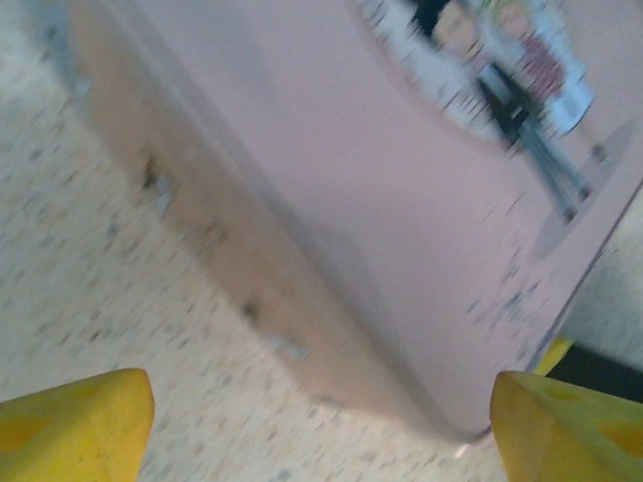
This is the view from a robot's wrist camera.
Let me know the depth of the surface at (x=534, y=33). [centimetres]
Around 16.7 centimeters.

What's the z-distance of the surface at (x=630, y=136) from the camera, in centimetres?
Looks like 18.5 centimeters.

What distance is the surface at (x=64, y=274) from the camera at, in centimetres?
I'd say 15.2 centimeters.

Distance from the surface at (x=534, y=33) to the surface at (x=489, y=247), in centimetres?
I'd say 9.7 centimeters.

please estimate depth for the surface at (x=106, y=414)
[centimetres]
Roughly 7.5 centimeters from the viewpoint.

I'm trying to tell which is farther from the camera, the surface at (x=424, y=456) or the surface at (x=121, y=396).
It would be the surface at (x=424, y=456).

